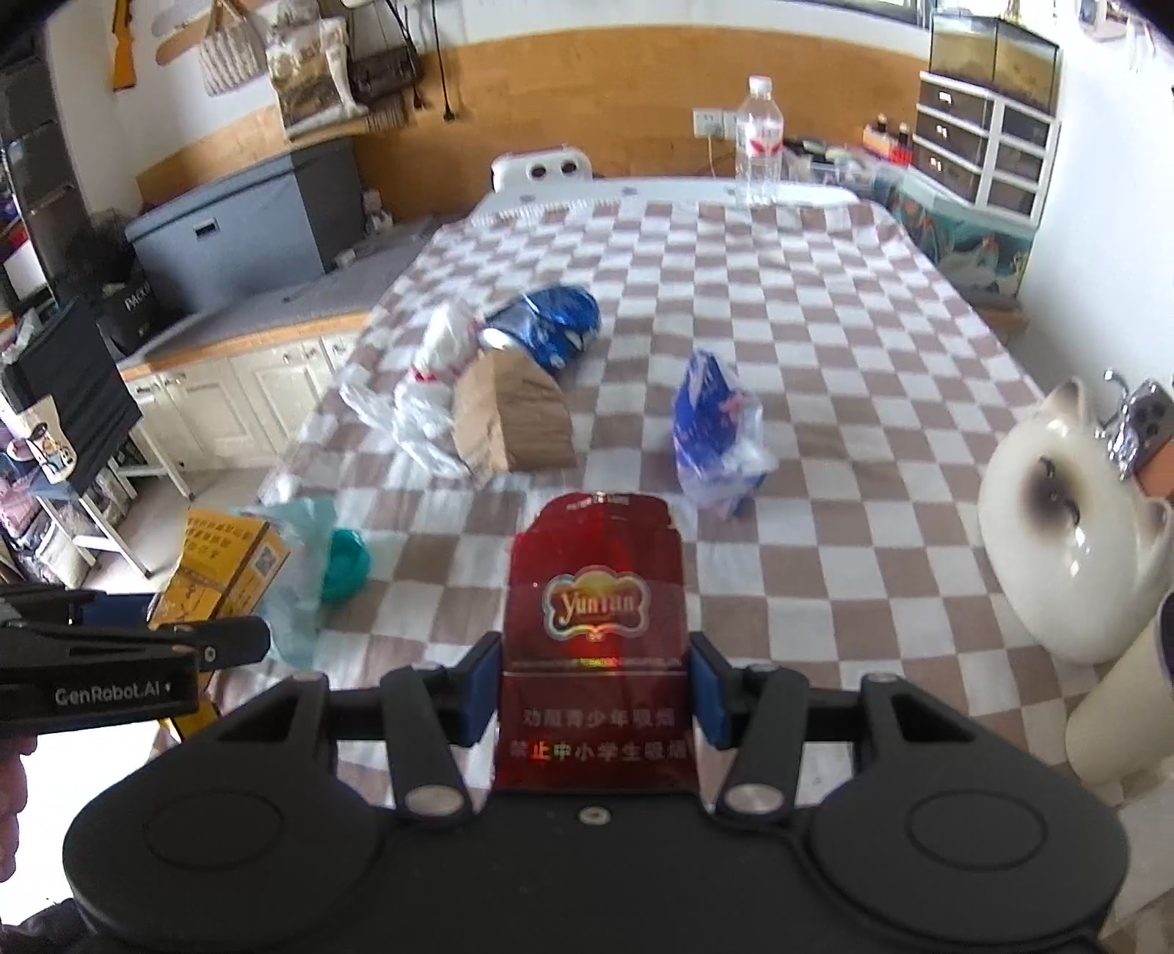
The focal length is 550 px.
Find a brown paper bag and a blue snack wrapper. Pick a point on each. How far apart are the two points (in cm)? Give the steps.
Brown paper bag: pixel (511, 419), depth ~ 32.6 cm
Blue snack wrapper: pixel (723, 459), depth ~ 29.7 cm
Difference in the image plane ~ 12.5 cm
Depth difference = 32.6 - 29.7 = 2.9 cm
Total distance = sqrt(difference in the image plane**2 + depth difference**2) = sqrt(12.5**2 + 2.9**2) = 12.8 cm
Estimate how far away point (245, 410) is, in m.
1.34
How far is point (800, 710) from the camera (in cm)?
7.9
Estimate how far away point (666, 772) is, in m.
0.11
